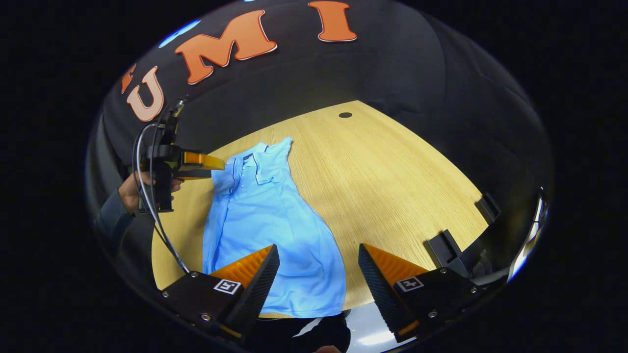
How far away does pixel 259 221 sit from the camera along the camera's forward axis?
30.1cm

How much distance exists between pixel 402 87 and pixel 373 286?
0.79 metres

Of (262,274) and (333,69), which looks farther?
(333,69)

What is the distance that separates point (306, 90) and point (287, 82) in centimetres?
9.5

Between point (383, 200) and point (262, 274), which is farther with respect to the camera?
point (383, 200)

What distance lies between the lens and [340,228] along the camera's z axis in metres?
0.27

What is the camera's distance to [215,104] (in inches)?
17.92

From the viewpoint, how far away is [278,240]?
264mm

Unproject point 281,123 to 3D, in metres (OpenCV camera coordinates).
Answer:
(-0.148, -0.285, 0.635)

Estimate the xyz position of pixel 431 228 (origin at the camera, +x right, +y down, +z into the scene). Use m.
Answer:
(0.212, 0.100, 0.217)

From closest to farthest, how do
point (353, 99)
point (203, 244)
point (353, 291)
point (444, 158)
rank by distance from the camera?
1. point (353, 291)
2. point (203, 244)
3. point (444, 158)
4. point (353, 99)

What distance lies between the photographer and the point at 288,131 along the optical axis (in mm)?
566

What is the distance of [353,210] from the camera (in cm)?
28.7

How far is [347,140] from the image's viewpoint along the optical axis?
442mm

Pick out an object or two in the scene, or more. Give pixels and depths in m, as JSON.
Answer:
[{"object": "table", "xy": [392, 186], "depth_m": 0.300}]

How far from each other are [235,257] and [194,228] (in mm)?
201

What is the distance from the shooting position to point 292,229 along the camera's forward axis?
27.6 cm

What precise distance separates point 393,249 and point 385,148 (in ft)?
0.95
